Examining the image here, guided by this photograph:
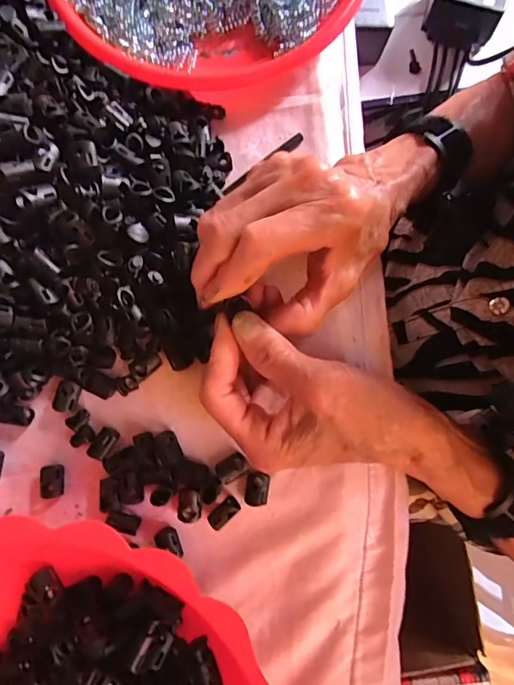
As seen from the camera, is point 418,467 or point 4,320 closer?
point 418,467

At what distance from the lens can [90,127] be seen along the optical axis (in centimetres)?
27.4

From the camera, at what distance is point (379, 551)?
0.278 metres

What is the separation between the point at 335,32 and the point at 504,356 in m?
0.252

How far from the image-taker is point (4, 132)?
0.251 metres

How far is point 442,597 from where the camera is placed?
1.757 feet

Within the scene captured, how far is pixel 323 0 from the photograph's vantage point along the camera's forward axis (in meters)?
0.316

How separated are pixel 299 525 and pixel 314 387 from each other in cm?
11.1

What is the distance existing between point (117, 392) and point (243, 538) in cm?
12.0

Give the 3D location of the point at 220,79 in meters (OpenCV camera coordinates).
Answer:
(-0.024, -0.172, 0.294)

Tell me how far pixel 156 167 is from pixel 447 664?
25.40 inches

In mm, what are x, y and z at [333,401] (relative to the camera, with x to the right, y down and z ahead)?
(36, 28, 205)

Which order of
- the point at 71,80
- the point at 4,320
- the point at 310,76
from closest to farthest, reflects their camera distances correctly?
the point at 4,320, the point at 71,80, the point at 310,76

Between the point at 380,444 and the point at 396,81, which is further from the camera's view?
the point at 396,81

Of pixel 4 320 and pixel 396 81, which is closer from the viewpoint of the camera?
pixel 4 320

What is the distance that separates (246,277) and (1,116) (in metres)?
0.178

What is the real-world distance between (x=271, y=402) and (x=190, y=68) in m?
0.245

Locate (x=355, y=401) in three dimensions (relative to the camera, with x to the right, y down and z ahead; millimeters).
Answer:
(46, 28, 207)

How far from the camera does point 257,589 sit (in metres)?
0.268

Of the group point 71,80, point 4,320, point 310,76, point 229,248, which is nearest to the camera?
point 229,248

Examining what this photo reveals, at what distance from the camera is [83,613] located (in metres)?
0.238

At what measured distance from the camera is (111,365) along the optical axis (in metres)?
0.284

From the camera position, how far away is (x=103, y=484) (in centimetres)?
26.9
